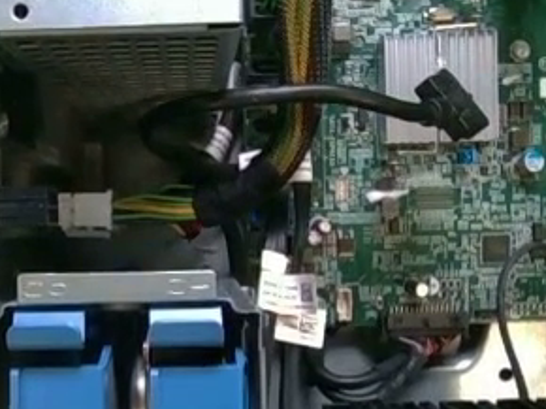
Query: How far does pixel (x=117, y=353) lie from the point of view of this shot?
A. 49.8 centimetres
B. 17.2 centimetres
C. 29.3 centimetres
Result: B
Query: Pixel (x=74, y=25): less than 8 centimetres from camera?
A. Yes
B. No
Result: B
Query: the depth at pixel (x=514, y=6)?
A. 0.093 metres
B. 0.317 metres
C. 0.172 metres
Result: B
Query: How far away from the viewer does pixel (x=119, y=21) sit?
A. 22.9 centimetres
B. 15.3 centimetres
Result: B
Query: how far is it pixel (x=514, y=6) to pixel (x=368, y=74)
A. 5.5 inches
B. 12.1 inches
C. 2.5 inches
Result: C
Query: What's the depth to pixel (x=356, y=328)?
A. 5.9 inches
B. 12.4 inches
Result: B
